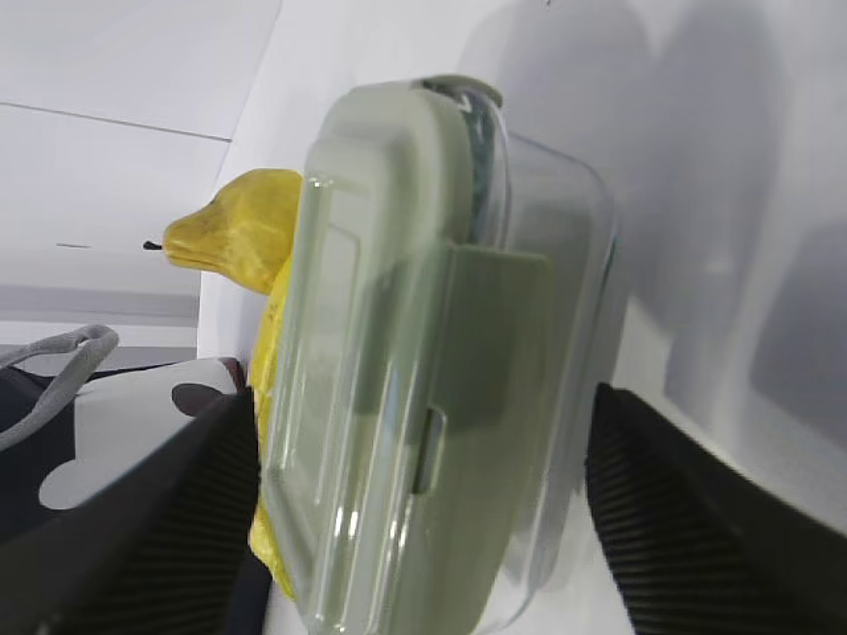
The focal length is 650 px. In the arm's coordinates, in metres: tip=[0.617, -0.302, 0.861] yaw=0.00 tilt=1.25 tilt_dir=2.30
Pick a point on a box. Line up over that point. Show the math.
Box: at (437, 372)
Going straight down, the gripper lands at: (641, 445)
Offset right in the image ~ -0.002 m
Offset up in the image ~ 0.012 m
Image right, in the arm's axes = (cos(yaw), sin(yaw)) = (cos(0.00), sin(0.00)) = (1.000, 0.000)
Image up, in the arm's axes = (-sin(yaw), cos(yaw)) = (0.000, 1.000)
Move = offset right * image right + offset up * image up = -0.002 * (1.000, 0.000) + 0.012 * (0.000, 1.000) = (-0.002, 0.012) m
Target = tip + move = (0.617, -0.302) + (-0.002, 0.012) = (0.615, -0.290) m
Length of the move = sqrt((-0.002)**2 + 0.012**2) = 0.012 m
Already lined up (within 0.02 m)? 0.012 < 0.02, so yes
